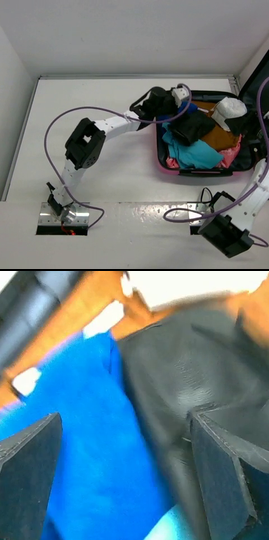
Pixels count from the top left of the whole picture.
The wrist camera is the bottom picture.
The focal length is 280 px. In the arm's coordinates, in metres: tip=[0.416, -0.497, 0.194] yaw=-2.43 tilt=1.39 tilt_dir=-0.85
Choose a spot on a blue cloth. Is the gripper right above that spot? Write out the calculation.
Blue cloth: pixel (84, 427)
Spot straight below the gripper: (129, 439)
Error right in the image ≈ -0.028 m
Error up in the image ≈ 0.006 m
Image right, in the arm's axes = (cos(yaw), sin(yaw)) = (cos(-2.43), sin(-2.43)) = (-0.757, -0.653)
Image up, in the arm's axes = (-sin(yaw), cos(yaw)) = (0.653, -0.757)
Move = error right · image right + error up · image up = -0.028 · (-0.757, -0.653) + 0.006 · (0.653, -0.757) = (0.025, 0.014) m
Goal = tip + move = (0.416, -0.497) + (0.025, 0.014) = (0.441, -0.483) m
Length of the move = √(0.025² + 0.014²) = 0.029 m
Lined up (within 0.02 m)? 0.029 ≥ 0.02, so no
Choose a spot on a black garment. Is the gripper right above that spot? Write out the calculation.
Black garment: pixel (192, 369)
Spot straight below the gripper: (129, 439)
Error right in the image ≈ 0.046 m
Error up in the image ≈ 0.057 m
Image right, in the arm's axes = (cos(yaw), sin(yaw)) = (cos(-2.43), sin(-2.43)) = (-0.757, -0.653)
Image up, in the arm's axes = (-sin(yaw), cos(yaw)) = (0.653, -0.757)
Move = error right · image right + error up · image up = 0.046 · (-0.757, -0.653) + 0.057 · (0.653, -0.757) = (0.002, -0.073) m
Goal = tip + move = (0.416, -0.497) + (0.002, -0.073) = (0.418, -0.570) m
Length of the move = √(0.002² + (-0.073)²) = 0.073 m
Lined up (within 0.02 m)? 0.073 ≥ 0.02, so no
